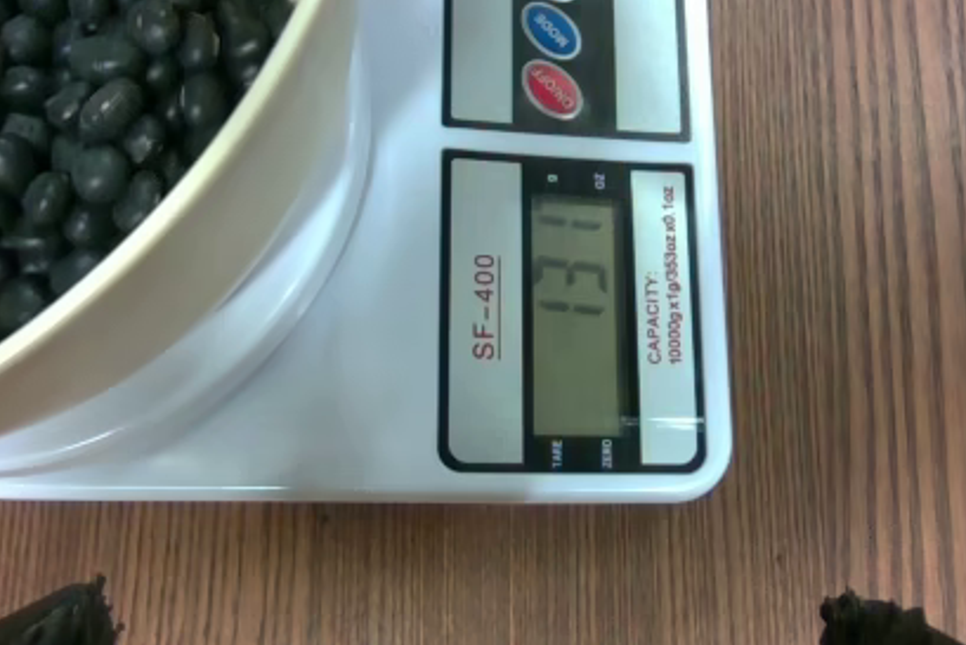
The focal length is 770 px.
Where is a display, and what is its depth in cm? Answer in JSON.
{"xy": [572, 225], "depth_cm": 16.4}
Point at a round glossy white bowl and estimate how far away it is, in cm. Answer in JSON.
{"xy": [121, 315], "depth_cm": 8.0}
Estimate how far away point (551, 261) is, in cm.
16.2
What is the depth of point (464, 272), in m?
0.16
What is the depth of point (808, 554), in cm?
17.2
